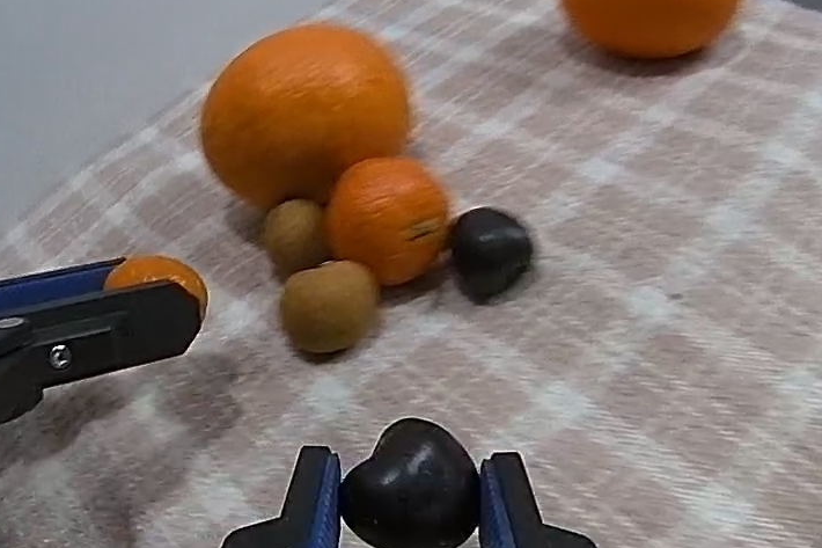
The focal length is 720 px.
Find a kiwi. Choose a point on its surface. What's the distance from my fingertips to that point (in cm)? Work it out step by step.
Where the fingertips would meet: pixel (407, 489), depth ≈ 12.9 cm
Kiwi: pixel (328, 305), depth ≈ 19.1 cm
Ahead = object depth − fingertip depth = 19.1 − 12.9 = 6.2 cm
Right of the fingertips ≈ -2.1 cm
Down from the fingertips ≈ -3.3 cm
Straight-line distance = √(ahead² + right² + down²) = √(6.2² + (-2.1)² + (-3.3)²) = 7.3 cm
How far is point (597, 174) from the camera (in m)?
0.228
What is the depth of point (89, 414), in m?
0.208
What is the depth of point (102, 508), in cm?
18.2
